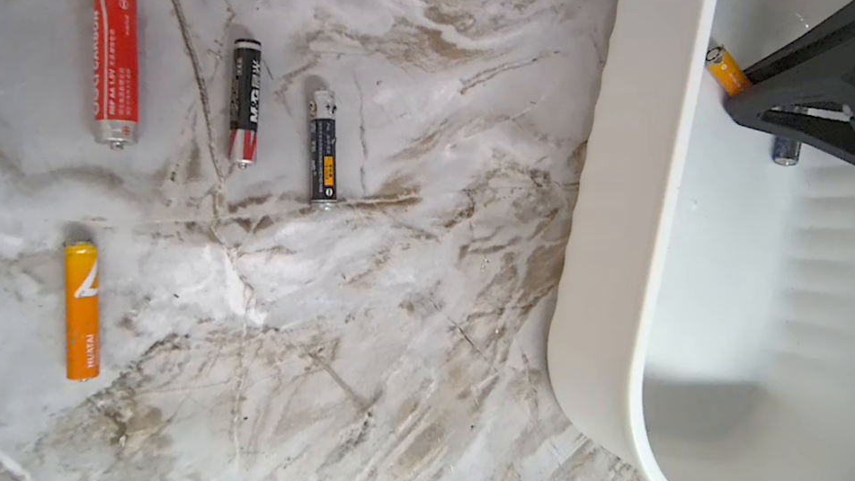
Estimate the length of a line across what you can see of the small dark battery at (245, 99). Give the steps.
Actual size ≈ 4.3 cm
Opposite edges: (242, 165), (248, 40)
Apparent size = √((248 - 242)² + (165 - 40)²) = 125 px
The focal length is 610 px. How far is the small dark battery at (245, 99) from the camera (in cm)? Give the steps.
Depth = focal length × actual size / apparent size = 610 × 4.3 / 125 = 21.0 cm
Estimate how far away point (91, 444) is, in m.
0.211
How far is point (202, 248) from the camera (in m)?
0.223
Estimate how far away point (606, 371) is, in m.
0.225
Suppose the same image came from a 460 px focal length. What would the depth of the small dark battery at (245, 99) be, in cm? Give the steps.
Depth = focal length × actual size / apparent size = 460 × 4.3 / 125 = 15.8 cm
